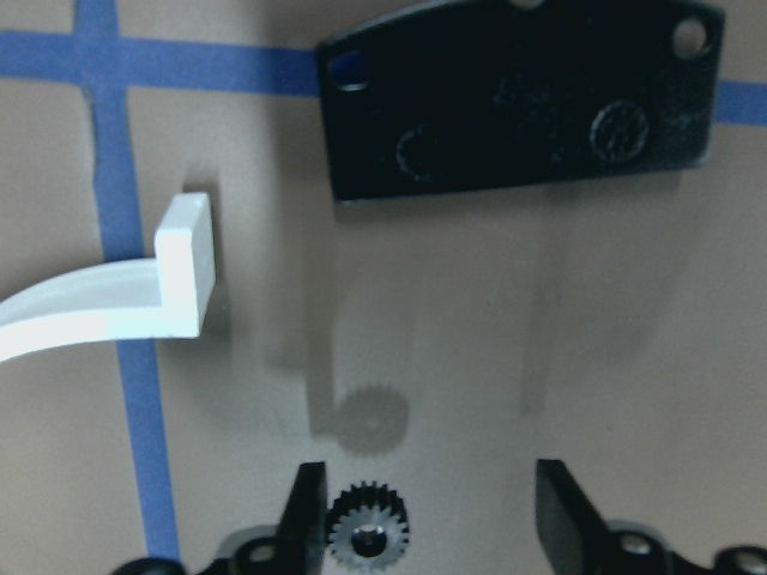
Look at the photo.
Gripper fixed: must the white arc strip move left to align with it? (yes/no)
no
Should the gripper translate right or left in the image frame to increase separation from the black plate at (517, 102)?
left
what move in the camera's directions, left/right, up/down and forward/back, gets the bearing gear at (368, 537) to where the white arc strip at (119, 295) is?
left: 2.1in, then up: 2.6in, then back: 1.1in
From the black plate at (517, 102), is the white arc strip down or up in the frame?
down
